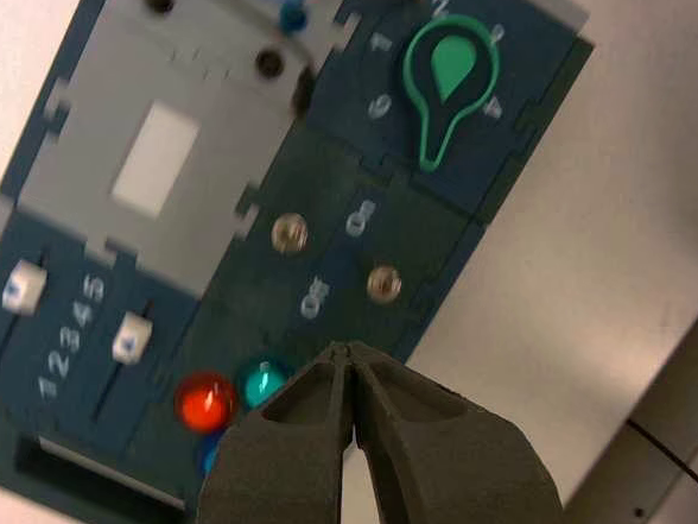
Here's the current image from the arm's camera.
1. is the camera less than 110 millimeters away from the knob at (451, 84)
No
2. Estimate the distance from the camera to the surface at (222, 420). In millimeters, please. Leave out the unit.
264
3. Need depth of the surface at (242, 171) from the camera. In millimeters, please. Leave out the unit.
245
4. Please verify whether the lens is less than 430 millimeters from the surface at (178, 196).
Yes
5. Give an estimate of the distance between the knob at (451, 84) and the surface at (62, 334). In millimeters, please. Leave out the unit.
223
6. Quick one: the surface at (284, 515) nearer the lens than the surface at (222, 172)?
Yes
